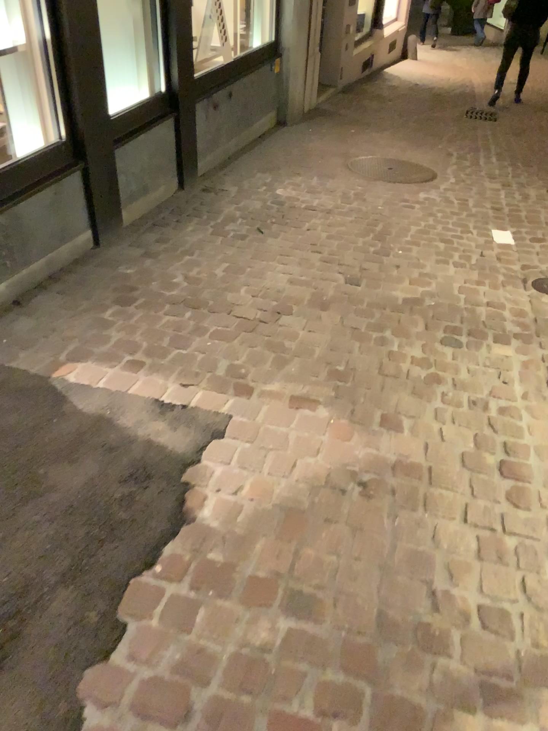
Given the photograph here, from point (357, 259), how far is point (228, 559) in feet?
6.69

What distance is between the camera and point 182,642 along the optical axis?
4.25 feet

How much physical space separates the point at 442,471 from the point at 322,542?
489 mm

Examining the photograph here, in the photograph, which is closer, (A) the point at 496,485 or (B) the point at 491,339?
(A) the point at 496,485

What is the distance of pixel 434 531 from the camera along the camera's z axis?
162 centimetres

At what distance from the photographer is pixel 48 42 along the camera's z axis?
101 inches

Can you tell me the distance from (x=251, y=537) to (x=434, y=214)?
9.59 ft

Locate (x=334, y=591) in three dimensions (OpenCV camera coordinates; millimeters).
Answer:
(145, 554, 1433)

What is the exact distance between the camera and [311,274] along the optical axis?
2975mm

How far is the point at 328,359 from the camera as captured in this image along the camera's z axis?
2309 mm

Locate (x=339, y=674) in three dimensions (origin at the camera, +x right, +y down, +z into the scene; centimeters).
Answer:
(14, 66, 126)

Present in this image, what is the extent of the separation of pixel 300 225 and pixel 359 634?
2.58 metres

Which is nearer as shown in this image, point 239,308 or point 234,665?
point 234,665

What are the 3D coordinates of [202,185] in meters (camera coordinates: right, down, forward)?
(-0.47, -1.15, 4.03)

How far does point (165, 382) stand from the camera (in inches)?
82.8

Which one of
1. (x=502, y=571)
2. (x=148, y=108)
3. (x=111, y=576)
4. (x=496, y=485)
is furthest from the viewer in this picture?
(x=148, y=108)

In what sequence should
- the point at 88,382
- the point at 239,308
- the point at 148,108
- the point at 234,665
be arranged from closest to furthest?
the point at 234,665, the point at 88,382, the point at 239,308, the point at 148,108

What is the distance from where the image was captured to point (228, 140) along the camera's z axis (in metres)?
4.63

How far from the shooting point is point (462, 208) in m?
4.03

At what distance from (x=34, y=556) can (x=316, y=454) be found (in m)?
0.83

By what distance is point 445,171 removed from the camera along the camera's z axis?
15.7ft

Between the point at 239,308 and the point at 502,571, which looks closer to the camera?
the point at 502,571

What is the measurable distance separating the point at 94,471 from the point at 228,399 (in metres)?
0.52
